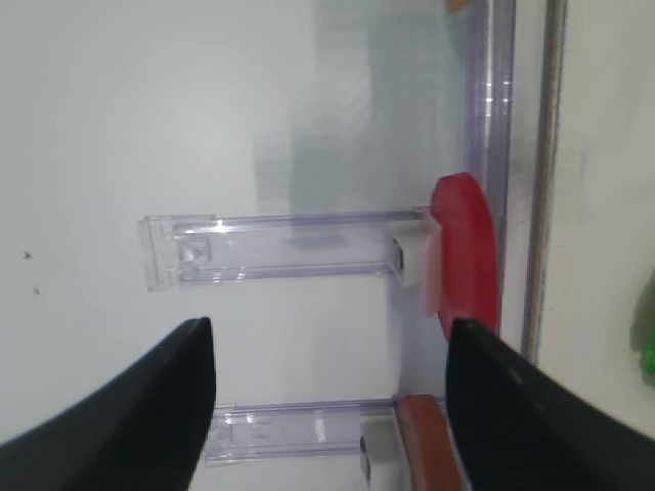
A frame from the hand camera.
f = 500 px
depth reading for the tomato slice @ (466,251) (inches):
7.6
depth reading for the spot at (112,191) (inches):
10.0
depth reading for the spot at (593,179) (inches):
10.2
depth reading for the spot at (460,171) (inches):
10.1
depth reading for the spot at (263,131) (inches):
9.8
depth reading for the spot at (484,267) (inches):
7.3
